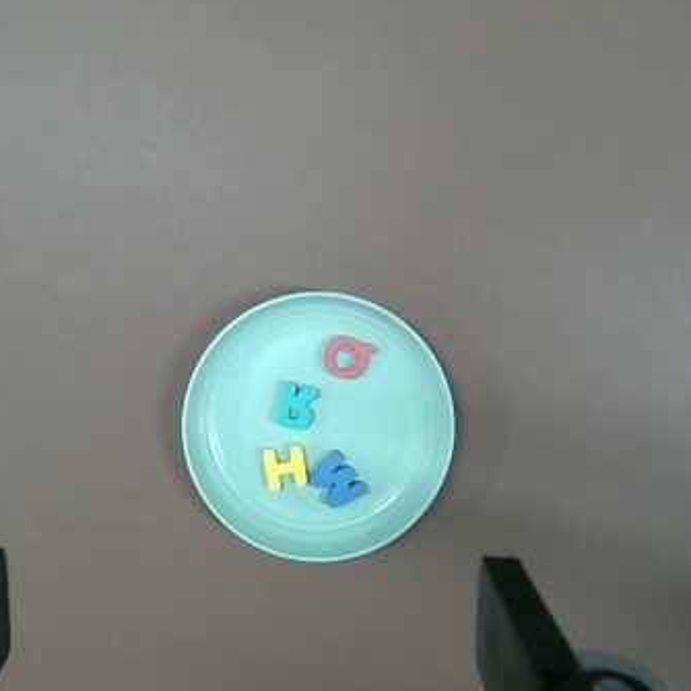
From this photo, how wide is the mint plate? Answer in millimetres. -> 200 mm
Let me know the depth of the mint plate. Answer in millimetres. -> 597 mm
